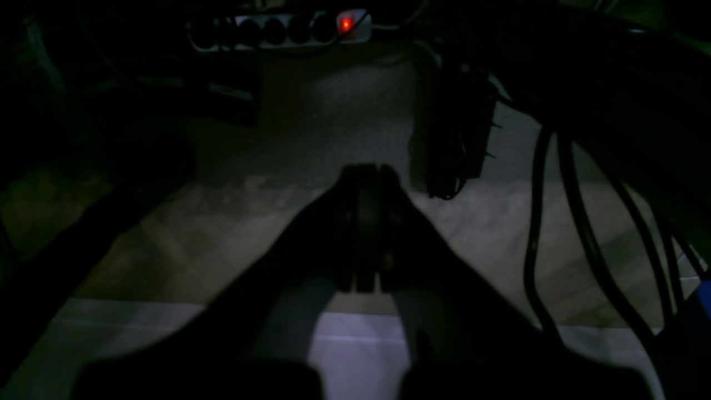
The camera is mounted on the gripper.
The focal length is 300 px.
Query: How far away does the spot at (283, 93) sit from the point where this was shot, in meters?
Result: 0.656 m
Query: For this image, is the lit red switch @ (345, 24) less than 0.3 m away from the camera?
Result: no
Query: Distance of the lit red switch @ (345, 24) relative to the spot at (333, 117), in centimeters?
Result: 22.8 cm
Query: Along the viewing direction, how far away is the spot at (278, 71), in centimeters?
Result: 63.0 cm
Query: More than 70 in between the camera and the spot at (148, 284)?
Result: no
